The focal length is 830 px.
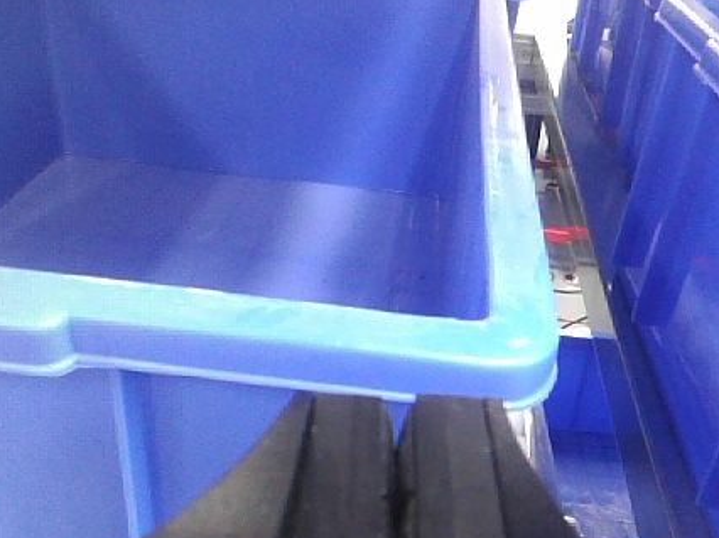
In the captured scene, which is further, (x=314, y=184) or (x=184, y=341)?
(x=314, y=184)

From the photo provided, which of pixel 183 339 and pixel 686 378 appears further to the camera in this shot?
pixel 686 378

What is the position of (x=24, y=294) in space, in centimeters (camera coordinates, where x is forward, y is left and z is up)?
(19.3, 7.7, -0.6)

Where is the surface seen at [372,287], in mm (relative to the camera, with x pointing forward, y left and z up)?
(607, -9, -13)

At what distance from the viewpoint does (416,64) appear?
0.582 metres

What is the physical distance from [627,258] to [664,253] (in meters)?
0.075

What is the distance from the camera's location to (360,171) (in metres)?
0.619

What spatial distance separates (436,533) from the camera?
0.084 meters

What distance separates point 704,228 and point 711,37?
99 mm

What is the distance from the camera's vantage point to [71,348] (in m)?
0.203

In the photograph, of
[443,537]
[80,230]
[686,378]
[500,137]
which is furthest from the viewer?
[80,230]

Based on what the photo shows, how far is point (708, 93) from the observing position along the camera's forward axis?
43.1 centimetres

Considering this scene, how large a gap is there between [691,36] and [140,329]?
1.256 feet

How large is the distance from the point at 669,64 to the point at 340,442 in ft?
1.616

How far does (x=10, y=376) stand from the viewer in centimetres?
21.9

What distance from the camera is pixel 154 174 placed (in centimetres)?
62.7

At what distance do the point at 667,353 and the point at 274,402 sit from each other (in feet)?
0.988

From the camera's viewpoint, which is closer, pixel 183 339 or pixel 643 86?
pixel 183 339

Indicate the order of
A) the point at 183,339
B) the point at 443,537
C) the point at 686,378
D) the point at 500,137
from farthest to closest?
1. the point at 686,378
2. the point at 500,137
3. the point at 183,339
4. the point at 443,537

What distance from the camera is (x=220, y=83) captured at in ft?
1.999

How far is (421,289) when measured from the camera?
2.122 ft

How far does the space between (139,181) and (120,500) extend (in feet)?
1.342

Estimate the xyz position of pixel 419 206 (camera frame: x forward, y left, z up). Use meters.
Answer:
(0.642, -0.046, 0.048)
